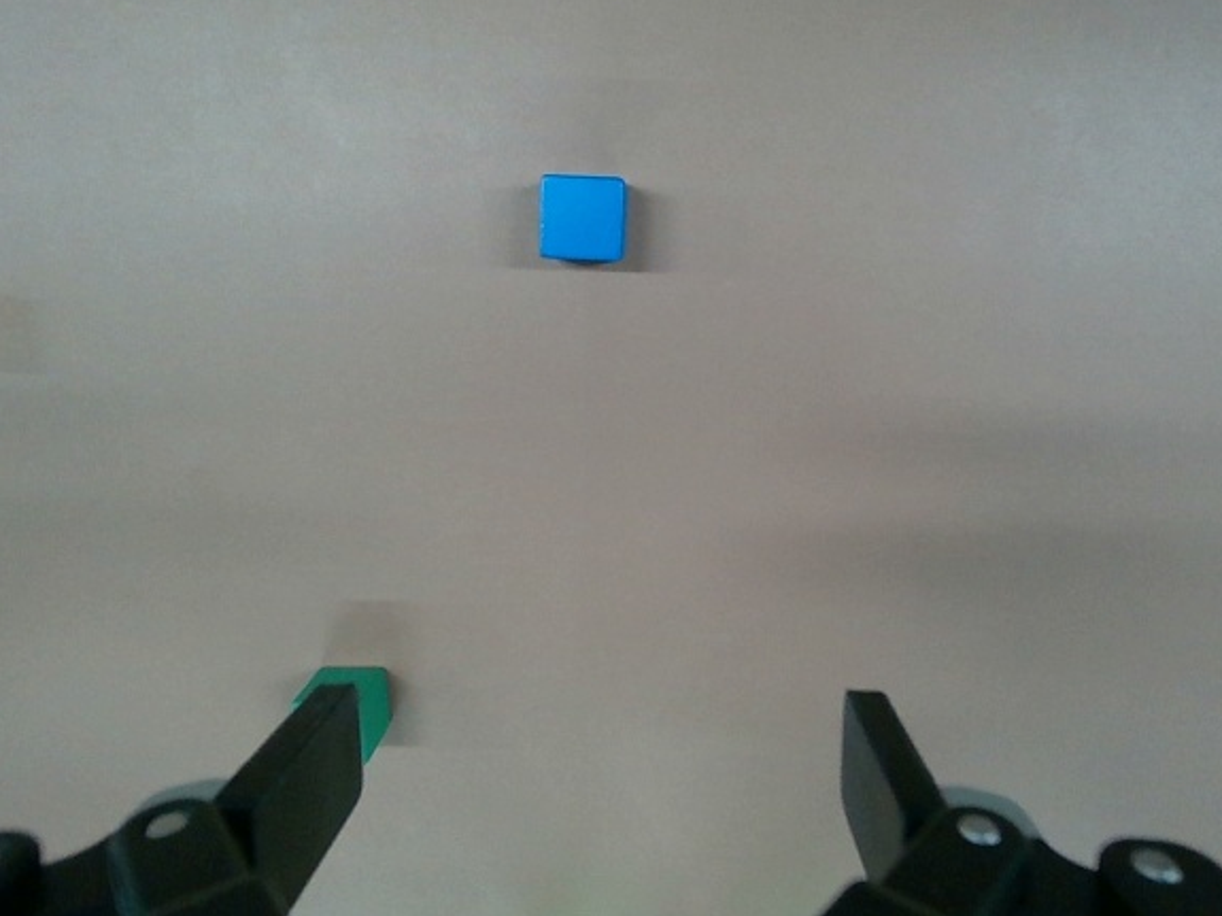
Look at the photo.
Would the blue block at <581, 205> make it through a 0.02 metres-wide passage? nope
